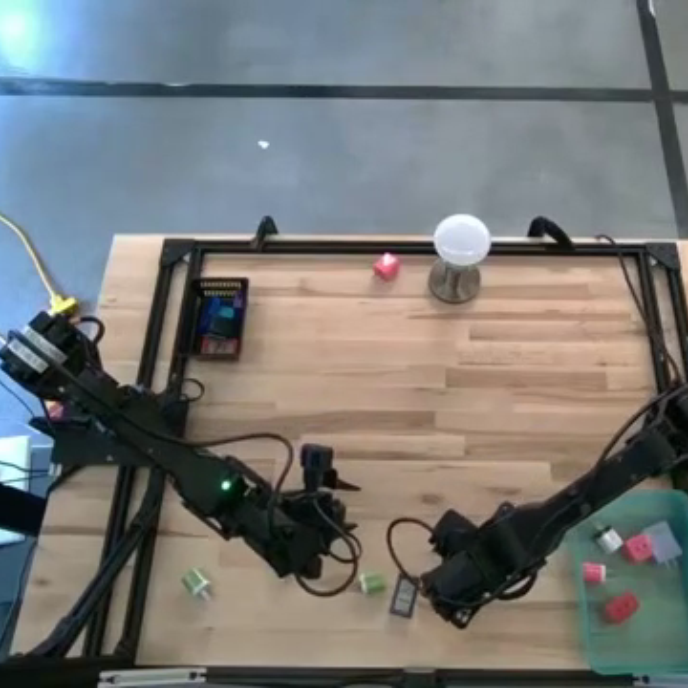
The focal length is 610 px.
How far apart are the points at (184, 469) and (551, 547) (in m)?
0.428
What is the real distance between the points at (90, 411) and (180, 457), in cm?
11.1
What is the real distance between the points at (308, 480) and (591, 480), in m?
0.390
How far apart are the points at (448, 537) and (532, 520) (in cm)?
18.3
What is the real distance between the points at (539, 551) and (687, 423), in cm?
21.9
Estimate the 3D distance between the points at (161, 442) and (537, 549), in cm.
44.3
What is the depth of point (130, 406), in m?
0.677
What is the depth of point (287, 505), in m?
0.798
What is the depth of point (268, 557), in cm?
70.3
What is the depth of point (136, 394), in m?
0.906
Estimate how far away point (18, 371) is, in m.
0.668
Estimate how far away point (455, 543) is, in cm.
82.8
